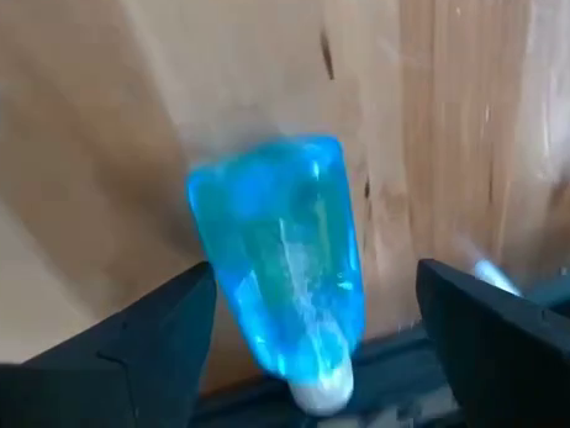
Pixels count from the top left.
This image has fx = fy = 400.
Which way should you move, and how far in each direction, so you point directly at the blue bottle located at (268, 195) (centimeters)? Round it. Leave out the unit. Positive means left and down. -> [1, -3]
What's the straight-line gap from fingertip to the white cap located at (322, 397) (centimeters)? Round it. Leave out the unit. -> 5
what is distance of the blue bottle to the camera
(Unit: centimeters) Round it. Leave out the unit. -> 9
